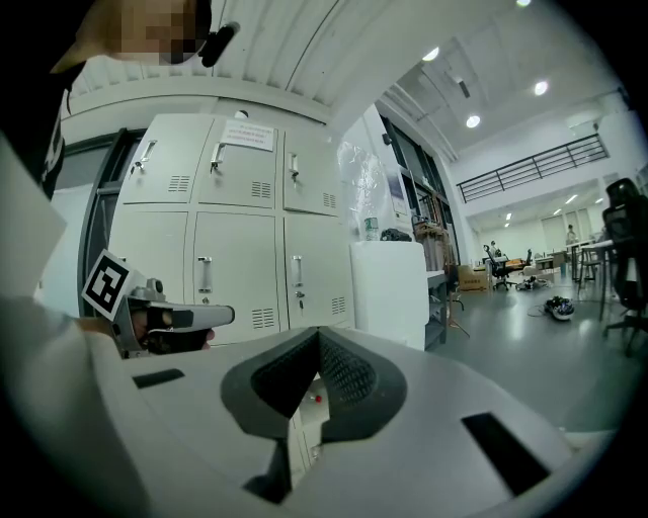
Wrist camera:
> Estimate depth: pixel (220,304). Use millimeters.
Maybe 399 mm.
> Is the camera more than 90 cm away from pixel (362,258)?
no
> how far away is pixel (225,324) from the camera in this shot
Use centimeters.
I'd estimate 16.7 cm.
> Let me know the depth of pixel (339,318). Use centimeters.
60.0 cm from the camera.
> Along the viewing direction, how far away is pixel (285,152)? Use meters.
Somewhere near 0.585 m.
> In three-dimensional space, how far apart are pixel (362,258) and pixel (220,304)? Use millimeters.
About 561 mm.
